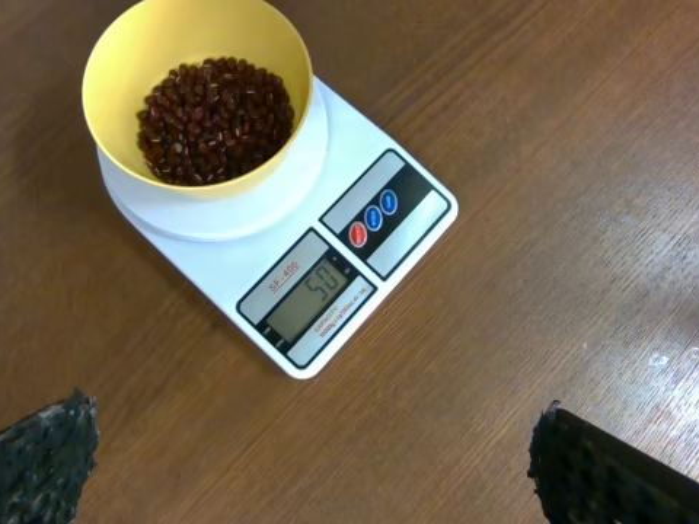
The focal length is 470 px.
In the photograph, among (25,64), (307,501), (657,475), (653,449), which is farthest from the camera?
(25,64)

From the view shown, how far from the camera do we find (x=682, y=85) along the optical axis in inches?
14.06

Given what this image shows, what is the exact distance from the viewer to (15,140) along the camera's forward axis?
1.038 ft

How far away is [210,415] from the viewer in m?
0.281

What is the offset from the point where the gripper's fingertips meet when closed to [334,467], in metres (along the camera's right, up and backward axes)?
(-0.003, -0.088, -0.184)

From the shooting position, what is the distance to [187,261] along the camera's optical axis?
27.9 centimetres

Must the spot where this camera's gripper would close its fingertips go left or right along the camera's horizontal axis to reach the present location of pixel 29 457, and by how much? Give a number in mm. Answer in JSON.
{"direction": "left", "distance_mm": 44}

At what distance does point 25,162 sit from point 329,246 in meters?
0.222

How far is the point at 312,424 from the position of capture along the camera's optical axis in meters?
0.284

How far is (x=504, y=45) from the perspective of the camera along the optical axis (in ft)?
1.170

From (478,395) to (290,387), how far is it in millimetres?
115

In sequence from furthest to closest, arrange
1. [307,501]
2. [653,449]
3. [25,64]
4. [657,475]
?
[25,64]
[653,449]
[307,501]
[657,475]

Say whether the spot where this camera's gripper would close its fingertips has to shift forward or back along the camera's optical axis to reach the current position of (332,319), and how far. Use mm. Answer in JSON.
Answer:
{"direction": "forward", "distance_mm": 189}

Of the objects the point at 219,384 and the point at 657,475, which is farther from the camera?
the point at 219,384

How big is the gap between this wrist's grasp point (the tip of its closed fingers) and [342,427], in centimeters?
20.1

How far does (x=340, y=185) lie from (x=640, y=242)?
204 mm

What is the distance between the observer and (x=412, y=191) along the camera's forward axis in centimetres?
30.4

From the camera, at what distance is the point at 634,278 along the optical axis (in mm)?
319

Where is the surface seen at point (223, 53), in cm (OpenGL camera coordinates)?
(-7.8, 12.9, -28.7)

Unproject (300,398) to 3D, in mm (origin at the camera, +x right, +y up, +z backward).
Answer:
(-30, -83, -287)

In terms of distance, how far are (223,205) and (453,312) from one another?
0.158 metres

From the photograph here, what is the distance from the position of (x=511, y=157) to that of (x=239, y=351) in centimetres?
22.6

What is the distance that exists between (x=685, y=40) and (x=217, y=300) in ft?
1.279

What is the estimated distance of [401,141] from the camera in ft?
1.091

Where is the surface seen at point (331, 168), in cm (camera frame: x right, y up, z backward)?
(-1.2, 5.9, -29.9)

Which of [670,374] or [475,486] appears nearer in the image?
[475,486]
